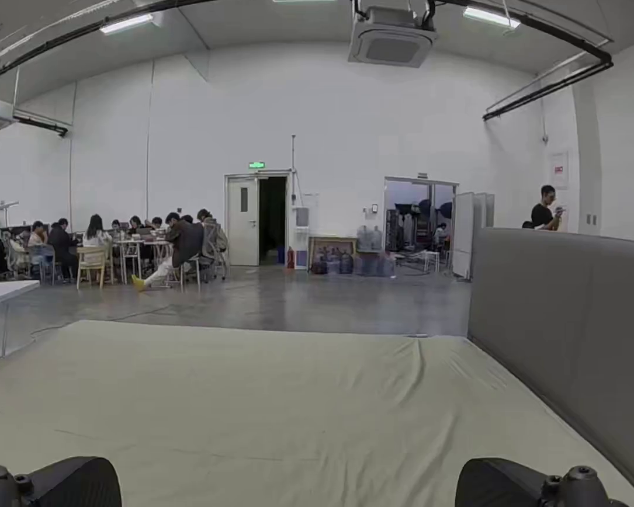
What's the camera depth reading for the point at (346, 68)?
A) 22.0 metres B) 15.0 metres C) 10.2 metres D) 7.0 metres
D

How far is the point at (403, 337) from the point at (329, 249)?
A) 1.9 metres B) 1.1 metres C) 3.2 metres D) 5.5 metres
D

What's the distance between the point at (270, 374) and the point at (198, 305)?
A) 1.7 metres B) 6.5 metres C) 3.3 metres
C

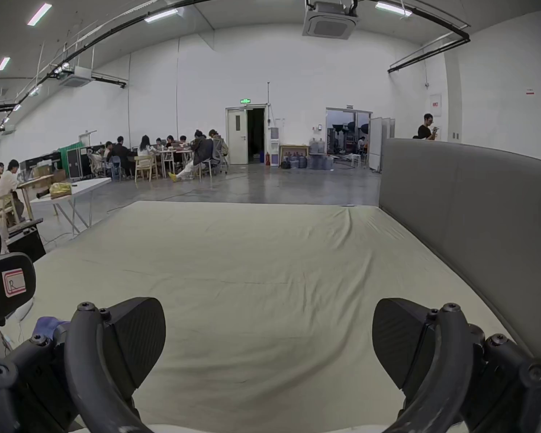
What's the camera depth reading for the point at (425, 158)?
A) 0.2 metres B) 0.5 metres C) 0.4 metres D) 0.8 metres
D

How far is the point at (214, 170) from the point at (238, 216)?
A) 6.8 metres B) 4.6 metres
B

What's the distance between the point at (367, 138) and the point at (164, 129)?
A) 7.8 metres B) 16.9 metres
A

